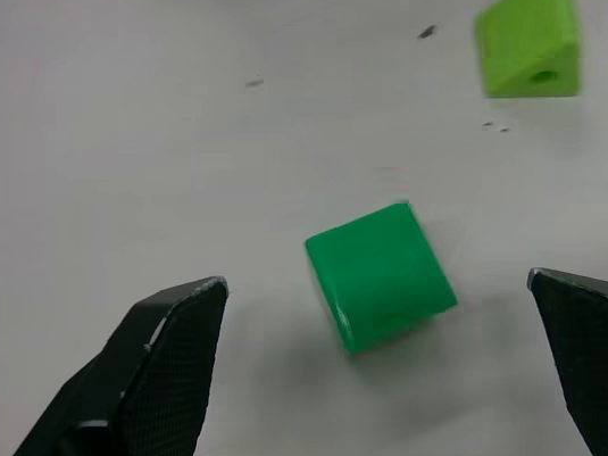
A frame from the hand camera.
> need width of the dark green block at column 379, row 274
1.1 in.
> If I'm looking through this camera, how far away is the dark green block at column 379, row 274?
4.3 in.
